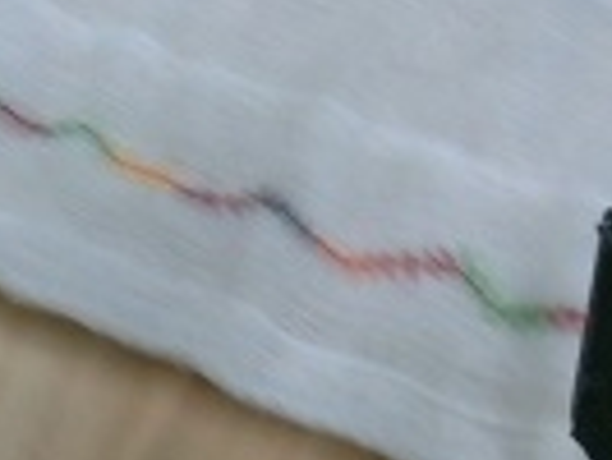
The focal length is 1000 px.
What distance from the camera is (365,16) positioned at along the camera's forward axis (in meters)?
0.18

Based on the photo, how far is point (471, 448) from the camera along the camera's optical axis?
14.0 centimetres

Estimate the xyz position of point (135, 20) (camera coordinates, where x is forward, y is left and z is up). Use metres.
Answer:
(0.170, 0.029, 0.036)

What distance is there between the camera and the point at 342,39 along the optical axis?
6.91 inches

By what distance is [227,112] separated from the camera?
16.3cm

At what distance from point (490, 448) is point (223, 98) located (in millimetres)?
69

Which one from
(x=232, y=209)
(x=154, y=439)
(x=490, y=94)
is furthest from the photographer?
(x=490, y=94)

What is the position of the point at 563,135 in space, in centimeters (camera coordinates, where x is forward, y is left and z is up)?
(17.2, -4.2, 1.5)

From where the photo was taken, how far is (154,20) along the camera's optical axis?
0.560ft

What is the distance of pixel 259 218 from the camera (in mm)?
154

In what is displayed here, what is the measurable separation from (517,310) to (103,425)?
0.210 ft

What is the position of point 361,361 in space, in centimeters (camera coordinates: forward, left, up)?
(14.5, -0.8, -1.9)

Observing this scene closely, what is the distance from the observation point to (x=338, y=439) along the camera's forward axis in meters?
0.14

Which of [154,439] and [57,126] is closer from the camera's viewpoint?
[154,439]

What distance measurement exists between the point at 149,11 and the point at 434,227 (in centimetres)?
6.1

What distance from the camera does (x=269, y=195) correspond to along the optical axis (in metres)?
0.16

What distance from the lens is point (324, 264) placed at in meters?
0.15

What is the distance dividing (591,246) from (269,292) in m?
0.05

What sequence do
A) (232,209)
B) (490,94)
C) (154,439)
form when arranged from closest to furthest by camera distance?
(154,439) → (232,209) → (490,94)

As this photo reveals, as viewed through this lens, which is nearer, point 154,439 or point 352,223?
point 154,439

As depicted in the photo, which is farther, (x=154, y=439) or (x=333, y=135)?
(x=333, y=135)

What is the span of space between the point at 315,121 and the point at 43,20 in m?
0.05
